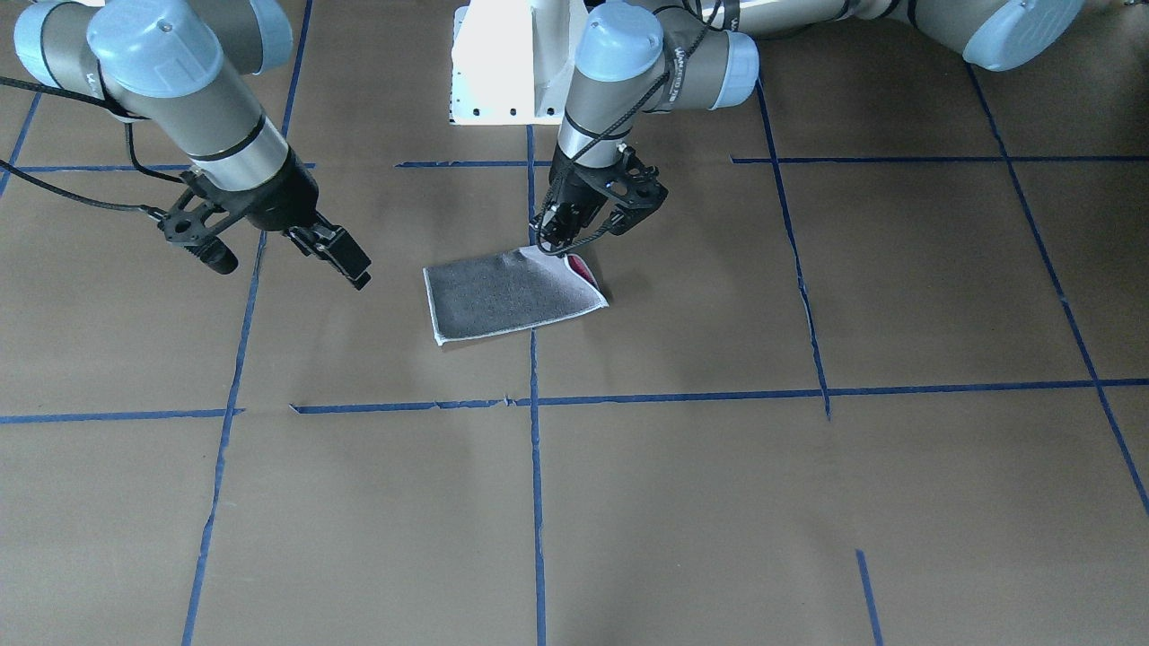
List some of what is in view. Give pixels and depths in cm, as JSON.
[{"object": "pink towel", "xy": [522, 287], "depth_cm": 88.9}]
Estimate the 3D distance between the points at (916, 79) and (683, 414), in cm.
78.1
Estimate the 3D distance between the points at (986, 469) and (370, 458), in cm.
80.7
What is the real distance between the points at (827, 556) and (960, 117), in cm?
80.4
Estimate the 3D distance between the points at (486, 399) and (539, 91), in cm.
53.0
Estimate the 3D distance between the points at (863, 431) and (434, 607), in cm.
59.6
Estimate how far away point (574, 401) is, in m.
0.84
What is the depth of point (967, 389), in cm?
87.3
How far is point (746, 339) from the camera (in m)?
0.88
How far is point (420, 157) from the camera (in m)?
0.99
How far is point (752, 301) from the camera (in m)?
0.91
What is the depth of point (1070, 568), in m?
0.78
